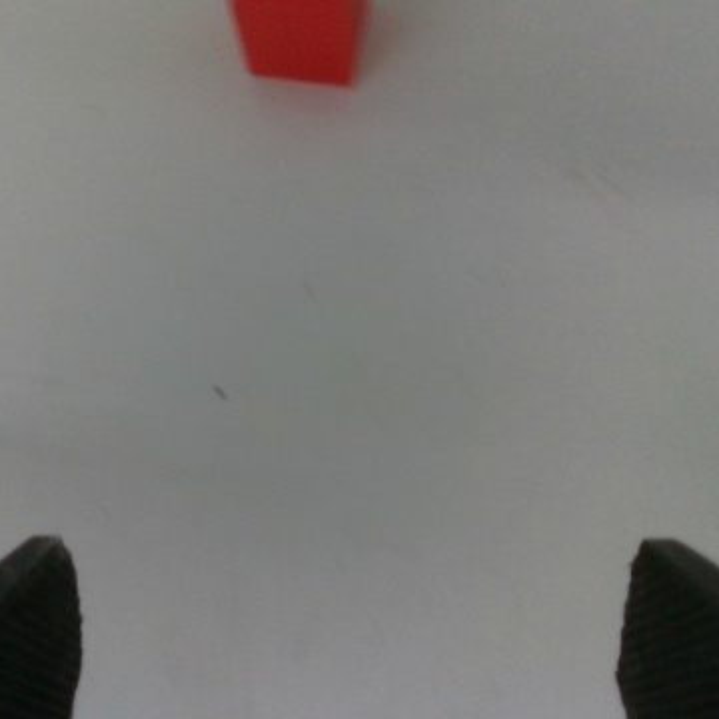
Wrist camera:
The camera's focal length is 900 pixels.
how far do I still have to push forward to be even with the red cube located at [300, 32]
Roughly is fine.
Estimated 0.33 m.

